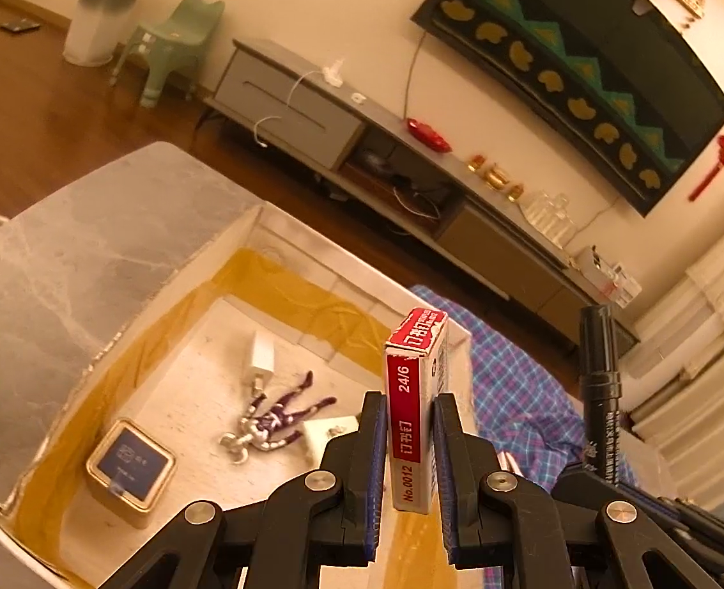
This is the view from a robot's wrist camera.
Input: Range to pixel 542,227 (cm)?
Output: It's roughly 162.9 cm from the lens.
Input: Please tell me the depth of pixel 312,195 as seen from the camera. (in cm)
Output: 166.7 cm, roughly.
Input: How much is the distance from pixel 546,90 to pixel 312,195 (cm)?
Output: That's roughly 109.7 cm.
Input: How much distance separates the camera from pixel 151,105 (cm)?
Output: Estimated at 143.4 cm.
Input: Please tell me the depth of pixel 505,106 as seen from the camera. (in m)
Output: It's 1.521 m away.
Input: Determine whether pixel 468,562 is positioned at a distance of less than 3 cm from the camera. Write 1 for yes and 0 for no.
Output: 0
